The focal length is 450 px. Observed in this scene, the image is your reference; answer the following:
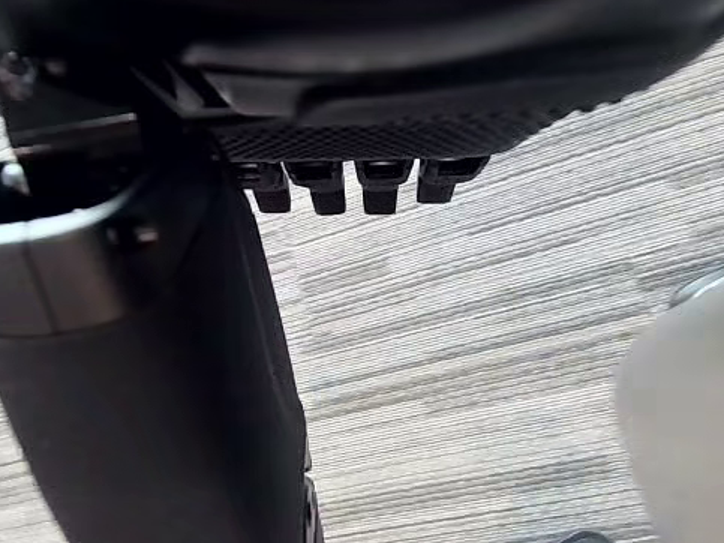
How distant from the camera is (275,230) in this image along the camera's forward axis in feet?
2.067

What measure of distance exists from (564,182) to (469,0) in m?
0.586

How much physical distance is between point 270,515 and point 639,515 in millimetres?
594

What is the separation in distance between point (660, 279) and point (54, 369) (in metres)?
0.619

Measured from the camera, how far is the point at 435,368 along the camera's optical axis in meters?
0.570

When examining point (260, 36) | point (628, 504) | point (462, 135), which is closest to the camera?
point (260, 36)

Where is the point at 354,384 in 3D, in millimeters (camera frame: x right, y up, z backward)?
(-8, -146, -584)

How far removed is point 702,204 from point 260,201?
59.9 centimetres

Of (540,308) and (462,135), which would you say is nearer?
(462,135)

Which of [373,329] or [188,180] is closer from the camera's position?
[188,180]

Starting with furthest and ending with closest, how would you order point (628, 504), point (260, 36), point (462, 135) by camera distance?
point (628, 504) → point (462, 135) → point (260, 36)

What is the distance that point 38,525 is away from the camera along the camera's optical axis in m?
0.639

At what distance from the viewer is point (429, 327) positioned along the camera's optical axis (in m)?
0.577

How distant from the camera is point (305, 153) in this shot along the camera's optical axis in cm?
6.8

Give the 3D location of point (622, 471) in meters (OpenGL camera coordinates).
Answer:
(0.288, -0.221, -0.520)

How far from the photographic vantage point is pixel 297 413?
0.086 m

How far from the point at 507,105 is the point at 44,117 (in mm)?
51

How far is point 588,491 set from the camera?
52.3 centimetres

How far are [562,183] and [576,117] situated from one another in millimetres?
85

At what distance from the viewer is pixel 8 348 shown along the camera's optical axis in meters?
0.040

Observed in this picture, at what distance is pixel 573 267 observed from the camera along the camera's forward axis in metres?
0.558

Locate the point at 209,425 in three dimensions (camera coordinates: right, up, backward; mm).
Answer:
(-17, -17, -50)

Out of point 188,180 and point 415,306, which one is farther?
point 415,306
